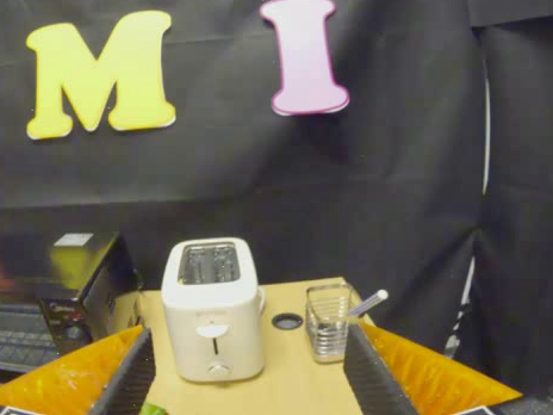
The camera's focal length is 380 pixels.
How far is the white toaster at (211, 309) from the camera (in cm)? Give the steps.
Physical size ≈ 13.0 cm
Edges: (164, 315), (264, 304)
Size in pixels = sqrt((264 - 164)^2 + (315 - 304)^2) = 101 px
Depth = focal length * physical size / size in pixels = 380 * 13.0 / 101 = 48.9 cm
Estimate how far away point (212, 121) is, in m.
0.806
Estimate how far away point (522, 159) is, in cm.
69.3
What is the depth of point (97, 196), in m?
0.808
